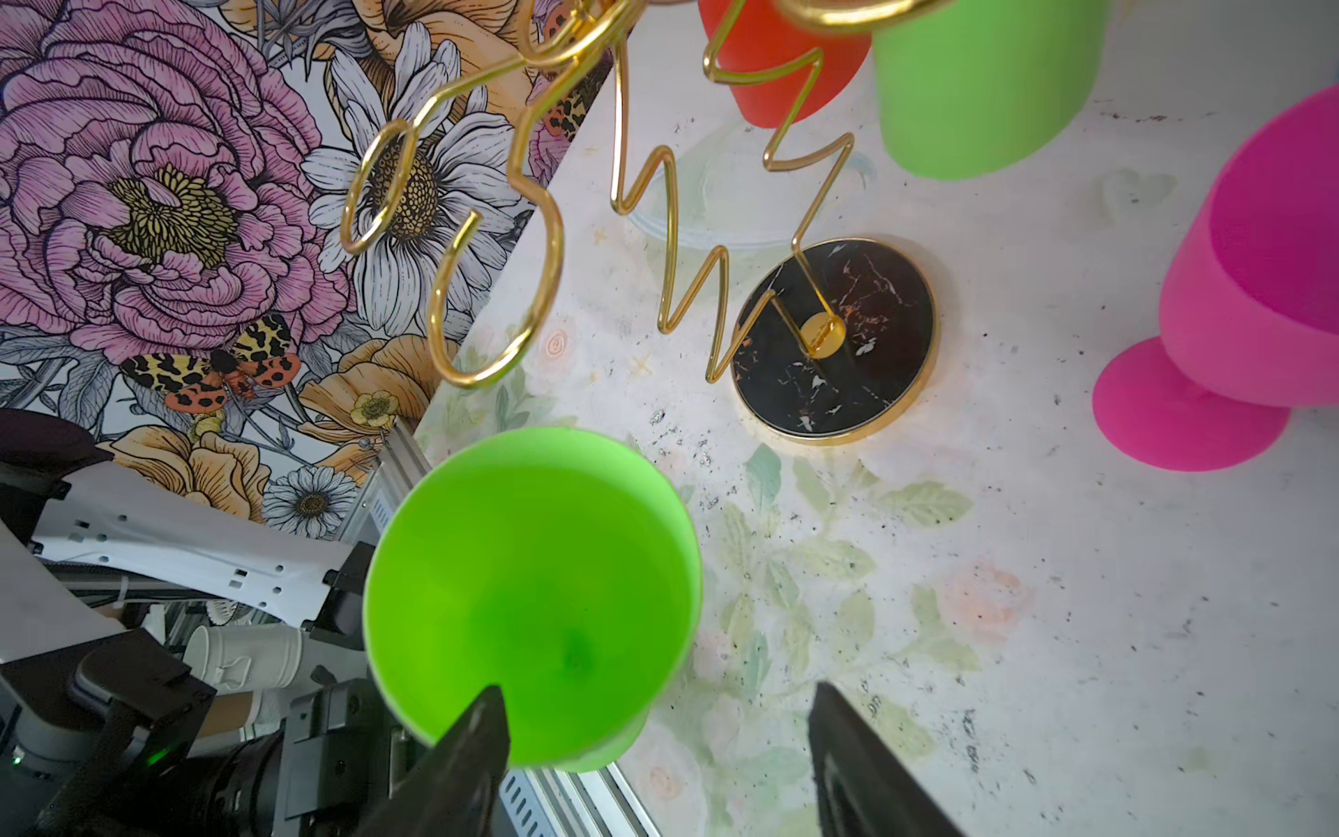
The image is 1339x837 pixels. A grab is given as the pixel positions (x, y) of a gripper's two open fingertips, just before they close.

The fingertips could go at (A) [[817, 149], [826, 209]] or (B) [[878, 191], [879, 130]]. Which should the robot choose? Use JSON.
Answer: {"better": "A", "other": "misses"}

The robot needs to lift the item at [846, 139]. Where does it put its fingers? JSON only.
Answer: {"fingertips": [[773, 204], [877, 138]]}

